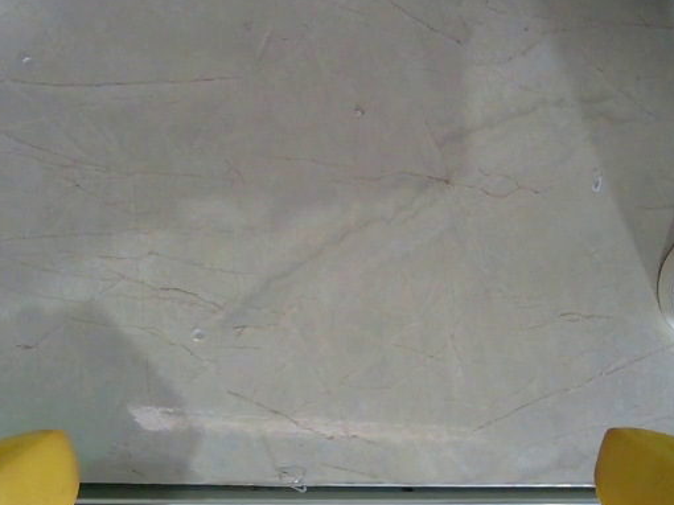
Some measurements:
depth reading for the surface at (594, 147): 11 inches
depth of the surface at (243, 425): 9 inches
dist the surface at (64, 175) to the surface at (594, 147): 10 inches
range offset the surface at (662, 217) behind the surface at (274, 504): 2 inches
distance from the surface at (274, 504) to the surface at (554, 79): 10 inches
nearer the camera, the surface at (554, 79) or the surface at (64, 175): the surface at (64, 175)
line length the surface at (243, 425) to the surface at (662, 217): 10 inches
